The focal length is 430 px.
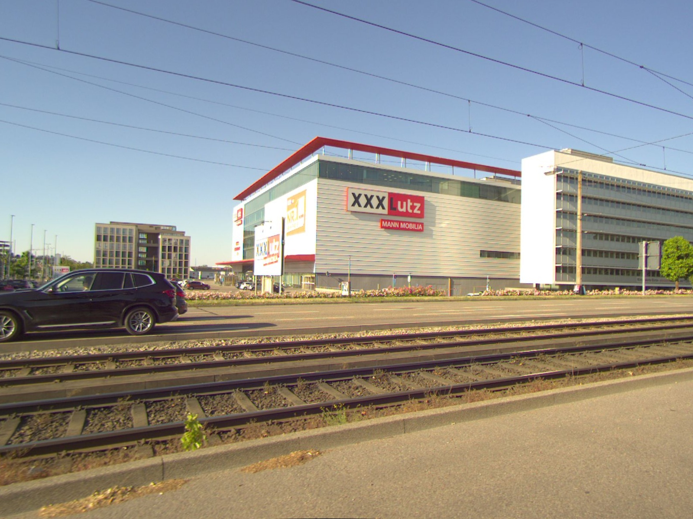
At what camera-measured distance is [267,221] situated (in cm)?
3485

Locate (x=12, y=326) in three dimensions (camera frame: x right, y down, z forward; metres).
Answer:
(-7.56, 1.45, 9.36)

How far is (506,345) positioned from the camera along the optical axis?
9758mm

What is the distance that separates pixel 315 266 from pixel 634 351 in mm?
70618

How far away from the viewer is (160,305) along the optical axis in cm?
1082

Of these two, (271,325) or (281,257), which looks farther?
(281,257)

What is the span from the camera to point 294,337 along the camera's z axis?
32.6 ft

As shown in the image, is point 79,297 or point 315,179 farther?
point 315,179

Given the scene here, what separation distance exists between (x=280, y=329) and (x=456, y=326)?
5.09 meters

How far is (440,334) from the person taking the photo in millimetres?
11722

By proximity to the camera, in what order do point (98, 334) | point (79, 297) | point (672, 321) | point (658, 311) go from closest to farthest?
point (98, 334), point (79, 297), point (672, 321), point (658, 311)

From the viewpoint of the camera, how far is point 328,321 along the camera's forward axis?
43.0 feet

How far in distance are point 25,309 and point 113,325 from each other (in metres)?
2.18

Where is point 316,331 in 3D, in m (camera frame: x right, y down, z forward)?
(-0.81, 1.85, 11.46)

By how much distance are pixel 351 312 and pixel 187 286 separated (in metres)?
6.89

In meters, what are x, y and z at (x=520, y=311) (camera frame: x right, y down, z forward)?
(7.30, 2.09, 18.22)

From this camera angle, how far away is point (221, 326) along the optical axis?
457 inches

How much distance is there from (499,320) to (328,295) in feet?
48.8

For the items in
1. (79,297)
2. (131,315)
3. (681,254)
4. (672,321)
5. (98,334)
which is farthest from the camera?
(681,254)

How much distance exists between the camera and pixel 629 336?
1089 centimetres

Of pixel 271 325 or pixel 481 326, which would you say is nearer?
pixel 271 325

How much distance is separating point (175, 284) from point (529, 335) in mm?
9514

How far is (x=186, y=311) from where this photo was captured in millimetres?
11320
